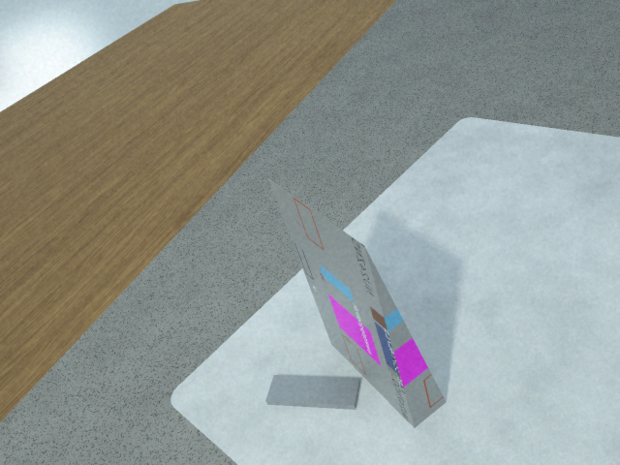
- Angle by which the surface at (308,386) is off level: 0 degrees
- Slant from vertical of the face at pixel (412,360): 0 degrees
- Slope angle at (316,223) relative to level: 90 degrees
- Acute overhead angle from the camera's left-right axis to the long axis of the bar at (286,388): 14 degrees
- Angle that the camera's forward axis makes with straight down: 54 degrees
